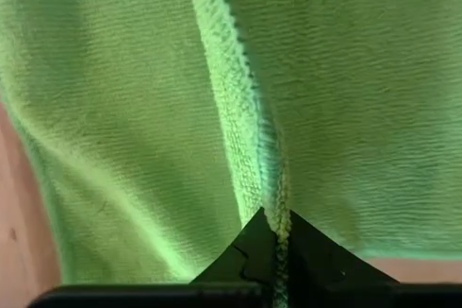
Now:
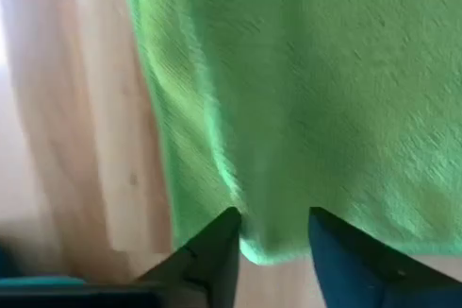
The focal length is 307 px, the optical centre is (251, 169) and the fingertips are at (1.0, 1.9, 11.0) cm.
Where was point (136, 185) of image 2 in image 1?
[16, 239]
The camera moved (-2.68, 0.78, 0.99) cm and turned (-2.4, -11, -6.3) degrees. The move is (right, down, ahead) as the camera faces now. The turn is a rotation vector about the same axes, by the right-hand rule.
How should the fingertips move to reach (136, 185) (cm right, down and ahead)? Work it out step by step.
In image 1: (16, 239)
Lens distortion: small
Without the rotation = (16, 239) rotated by (2.4, 11, 6.3) degrees = (95, 198)
Disparity in x = 95 − 136 = -41 px
Pixels from centre = 95 − 251 = -156 px
Depth = (focal length × move right − pixels from centre × move ahead) ÷ disparity = (307 × (-2.68) − (-156) × 0.99) ÷ (-41) = (-822.76 − (-154.44)) ÷ (-41) = -668.32 ÷ (-41) = 16.3 cm
Right of the camera = (x − centre x) × depth ÷ focal length = (136 − 251) × 16.3 ÷ 307 = -6.1 cm
Down from the camera = (y − centre y) × depth ÷ focal length = (185 − 169) × 16.3 ÷ 307 = 0.8 cm
From the fingertips = (right, down, depth) − fingertips = (-6.1, 0.8, 16.3) − (1.0, 1.9, 11.0) = (-7.1, -1.1, 5.3) cm
Would closing now pinch that exact spot? no
